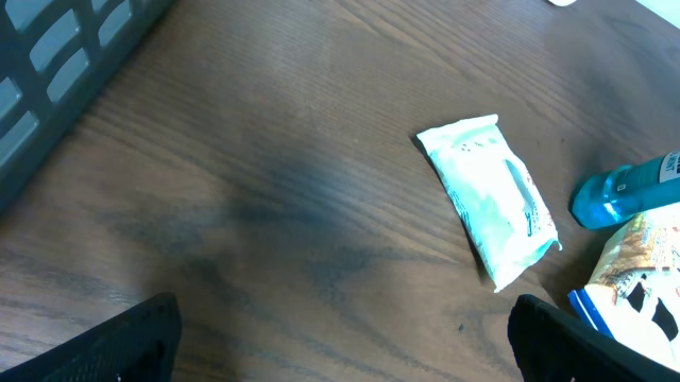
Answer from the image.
(1) is the gripper right of the white wipes pack at pixel (x=492, y=191)
Yes or no?
Solution: no
(2) Give the horizontal offset in the image from the fingertips to the teal mouthwash bottle. (in m)
Solution: 0.236 m right
(3) If the gripper moves 0.42 m in the direction it points, is it still short of the teal mouthwash bottle, or not? Yes or no?
Solution: no
